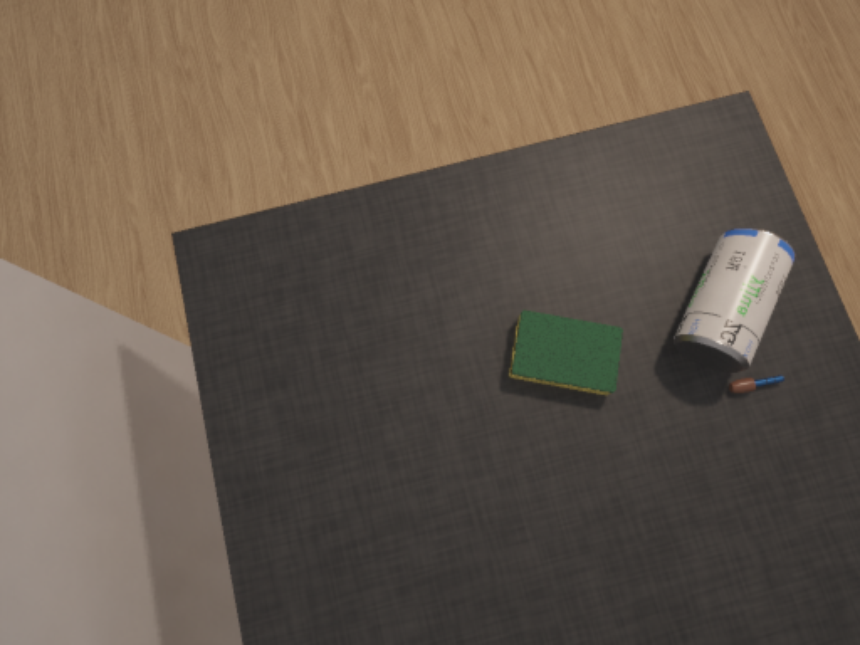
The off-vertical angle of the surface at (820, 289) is 90°.
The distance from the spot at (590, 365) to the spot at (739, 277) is 5.9 inches.
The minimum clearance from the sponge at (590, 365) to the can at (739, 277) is 1.8 inches.
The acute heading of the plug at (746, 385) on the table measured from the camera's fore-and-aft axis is 82°.
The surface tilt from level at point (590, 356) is 0°.
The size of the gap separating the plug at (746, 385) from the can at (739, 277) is 0.5 inches.
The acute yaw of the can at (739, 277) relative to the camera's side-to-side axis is 62°.
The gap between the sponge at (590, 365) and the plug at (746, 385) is 4.3 inches.
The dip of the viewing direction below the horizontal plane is 77°.
